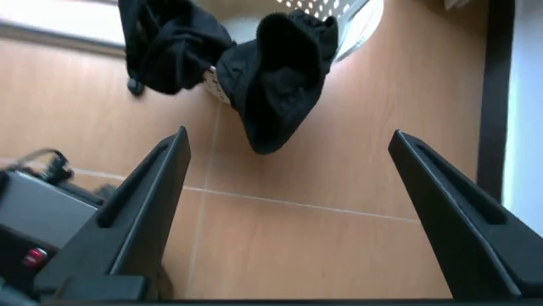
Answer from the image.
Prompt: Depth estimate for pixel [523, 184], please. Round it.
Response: I'd estimate 70 cm.

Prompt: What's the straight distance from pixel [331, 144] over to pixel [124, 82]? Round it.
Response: 61 cm

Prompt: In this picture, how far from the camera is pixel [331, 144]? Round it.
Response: Depth: 79 cm.

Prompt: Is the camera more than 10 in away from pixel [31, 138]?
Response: yes

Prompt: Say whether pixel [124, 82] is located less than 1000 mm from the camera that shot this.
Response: yes

